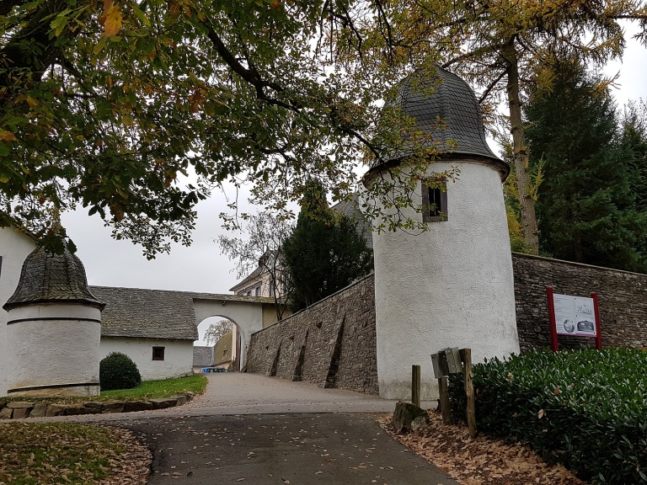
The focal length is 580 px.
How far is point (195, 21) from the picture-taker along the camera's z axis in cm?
497

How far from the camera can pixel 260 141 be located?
7.75 m

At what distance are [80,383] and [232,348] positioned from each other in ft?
112

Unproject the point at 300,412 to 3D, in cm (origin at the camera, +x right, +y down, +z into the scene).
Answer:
(-43, 317, 1085)

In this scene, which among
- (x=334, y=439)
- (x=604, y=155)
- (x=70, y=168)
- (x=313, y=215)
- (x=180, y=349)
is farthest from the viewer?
(x=180, y=349)

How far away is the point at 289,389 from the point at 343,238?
393 inches

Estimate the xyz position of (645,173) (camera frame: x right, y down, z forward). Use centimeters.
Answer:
(1306, -278, 2359)

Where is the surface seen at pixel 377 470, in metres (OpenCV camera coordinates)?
(0.64, 2.71, 6.90)

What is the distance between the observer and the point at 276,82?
29.4ft

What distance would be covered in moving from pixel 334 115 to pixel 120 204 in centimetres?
391

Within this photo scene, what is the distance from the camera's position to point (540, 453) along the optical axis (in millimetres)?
6472

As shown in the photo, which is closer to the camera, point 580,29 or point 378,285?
point 378,285

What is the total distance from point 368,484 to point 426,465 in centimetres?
112

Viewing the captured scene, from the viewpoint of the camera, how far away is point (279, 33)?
8.92 meters

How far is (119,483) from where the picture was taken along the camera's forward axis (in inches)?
246

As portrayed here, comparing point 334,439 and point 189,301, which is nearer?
point 334,439

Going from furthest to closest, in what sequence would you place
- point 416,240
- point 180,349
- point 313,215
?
1. point 180,349
2. point 416,240
3. point 313,215

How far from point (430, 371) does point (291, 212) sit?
5077 millimetres

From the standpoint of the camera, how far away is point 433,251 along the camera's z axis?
1310cm

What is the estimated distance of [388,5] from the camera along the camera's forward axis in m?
9.67

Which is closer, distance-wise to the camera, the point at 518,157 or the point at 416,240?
the point at 416,240

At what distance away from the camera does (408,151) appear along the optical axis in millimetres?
10491

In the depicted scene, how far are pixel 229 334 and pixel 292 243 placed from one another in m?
29.8
